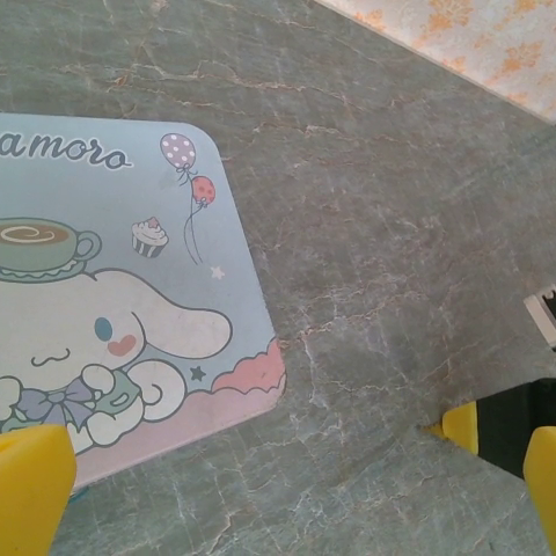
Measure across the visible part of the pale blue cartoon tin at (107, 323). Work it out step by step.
Real span ≈ 13.0 cm
Endpoints: (107, 119), (107, 474)
Span in pixels = 474 - 119 = 355 px
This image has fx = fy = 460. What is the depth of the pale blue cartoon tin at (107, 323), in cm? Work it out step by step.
Depth = focal length * real span / span in pixels = 460 * 13.0 / 355 = 16.8 cm
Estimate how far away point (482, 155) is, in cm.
50.8
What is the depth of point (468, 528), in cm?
31.7
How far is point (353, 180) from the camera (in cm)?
37.0
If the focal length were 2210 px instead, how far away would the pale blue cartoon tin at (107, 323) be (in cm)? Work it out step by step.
Depth = focal length * real span / span in pixels = 2210 * 13.0 / 355 = 80.9 cm
